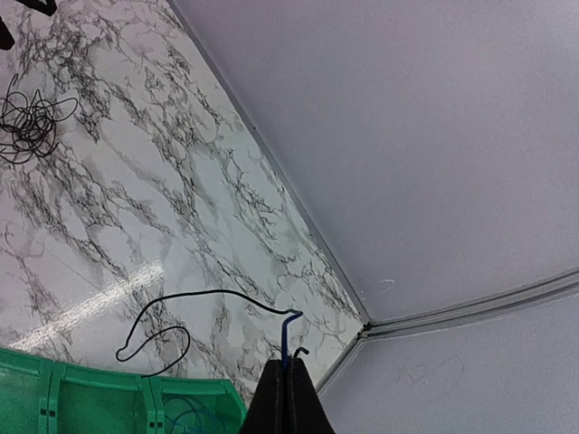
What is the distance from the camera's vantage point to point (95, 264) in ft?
1.221

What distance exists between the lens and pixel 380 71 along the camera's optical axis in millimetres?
466

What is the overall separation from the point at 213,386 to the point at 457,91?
55.4 cm

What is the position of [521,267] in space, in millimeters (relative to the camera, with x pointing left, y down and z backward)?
(-413, 91, -423)

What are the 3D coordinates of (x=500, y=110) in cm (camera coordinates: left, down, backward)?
(-32.6, -15.4, -36.9)

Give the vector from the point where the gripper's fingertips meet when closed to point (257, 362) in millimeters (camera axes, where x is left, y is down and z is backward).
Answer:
(41, 186, -371)

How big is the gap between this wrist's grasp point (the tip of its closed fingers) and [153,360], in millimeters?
361

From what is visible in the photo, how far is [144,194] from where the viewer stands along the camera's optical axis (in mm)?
456

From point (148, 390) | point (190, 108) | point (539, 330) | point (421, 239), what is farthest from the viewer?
point (190, 108)

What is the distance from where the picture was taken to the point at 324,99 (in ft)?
1.813

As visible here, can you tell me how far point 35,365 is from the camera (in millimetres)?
245

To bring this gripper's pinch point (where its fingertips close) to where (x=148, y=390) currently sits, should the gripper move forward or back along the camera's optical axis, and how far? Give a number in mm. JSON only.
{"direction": "forward", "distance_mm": 213}

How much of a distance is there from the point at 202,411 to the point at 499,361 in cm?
45.0

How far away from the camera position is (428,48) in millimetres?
402

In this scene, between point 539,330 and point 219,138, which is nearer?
point 539,330

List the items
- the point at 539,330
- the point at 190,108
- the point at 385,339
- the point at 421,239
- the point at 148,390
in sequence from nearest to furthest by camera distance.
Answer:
the point at 148,390 < the point at 539,330 < the point at 421,239 < the point at 190,108 < the point at 385,339

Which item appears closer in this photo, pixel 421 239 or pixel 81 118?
pixel 81 118

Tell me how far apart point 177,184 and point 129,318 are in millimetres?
232

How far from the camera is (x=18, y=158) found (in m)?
0.341

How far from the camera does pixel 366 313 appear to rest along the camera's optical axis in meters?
0.682

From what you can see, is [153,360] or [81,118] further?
[81,118]

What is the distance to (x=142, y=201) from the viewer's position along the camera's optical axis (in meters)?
0.452

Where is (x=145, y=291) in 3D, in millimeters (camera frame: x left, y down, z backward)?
(194, 109, -404)

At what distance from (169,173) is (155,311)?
22.9 cm

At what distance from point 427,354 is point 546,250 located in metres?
0.284

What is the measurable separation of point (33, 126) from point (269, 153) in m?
0.471

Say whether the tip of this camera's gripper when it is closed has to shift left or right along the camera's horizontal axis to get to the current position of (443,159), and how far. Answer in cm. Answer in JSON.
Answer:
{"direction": "right", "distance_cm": 26.3}
